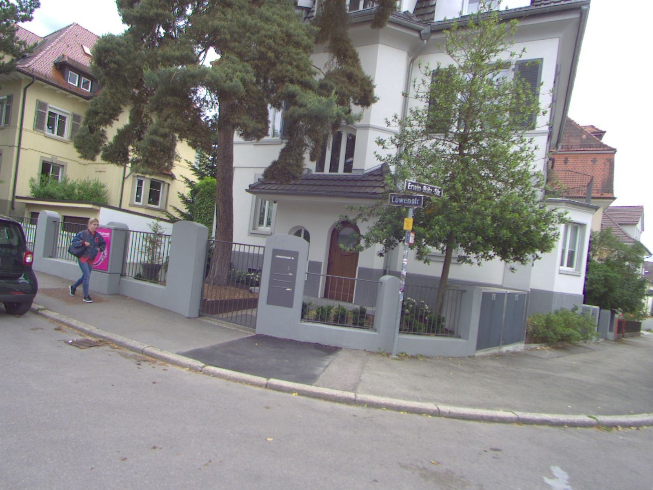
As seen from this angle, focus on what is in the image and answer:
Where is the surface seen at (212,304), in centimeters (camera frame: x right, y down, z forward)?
(-232, 116, 802)

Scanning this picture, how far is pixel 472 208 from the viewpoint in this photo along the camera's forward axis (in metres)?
7.62

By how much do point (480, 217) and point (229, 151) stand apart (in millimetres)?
6268

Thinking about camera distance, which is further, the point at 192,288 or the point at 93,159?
the point at 93,159

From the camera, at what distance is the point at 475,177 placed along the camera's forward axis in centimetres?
748

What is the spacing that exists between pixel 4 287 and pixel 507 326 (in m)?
9.71

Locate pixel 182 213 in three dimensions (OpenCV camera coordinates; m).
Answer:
(-9.37, -1.96, 25.83)

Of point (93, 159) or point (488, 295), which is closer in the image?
point (488, 295)

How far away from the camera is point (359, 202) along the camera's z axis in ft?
35.9

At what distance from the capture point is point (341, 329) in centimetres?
719

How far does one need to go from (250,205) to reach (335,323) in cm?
824

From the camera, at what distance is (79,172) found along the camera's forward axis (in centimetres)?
2579

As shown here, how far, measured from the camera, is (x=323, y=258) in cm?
1209

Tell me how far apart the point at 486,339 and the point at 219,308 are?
5658 mm

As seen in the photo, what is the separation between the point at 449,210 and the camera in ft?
25.3

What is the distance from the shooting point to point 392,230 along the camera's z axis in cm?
746

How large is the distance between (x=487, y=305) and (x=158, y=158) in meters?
6.94

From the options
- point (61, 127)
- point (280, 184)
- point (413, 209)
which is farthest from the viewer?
point (61, 127)

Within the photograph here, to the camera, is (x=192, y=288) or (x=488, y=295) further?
(x=488, y=295)

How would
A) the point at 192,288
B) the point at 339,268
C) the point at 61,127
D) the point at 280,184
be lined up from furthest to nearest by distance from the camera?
the point at 61,127 → the point at 339,268 → the point at 280,184 → the point at 192,288

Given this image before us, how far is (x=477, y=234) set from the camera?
773 centimetres

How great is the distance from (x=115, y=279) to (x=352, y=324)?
5.18m

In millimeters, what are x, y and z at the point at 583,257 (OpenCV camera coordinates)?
(9646, 450, 15682)
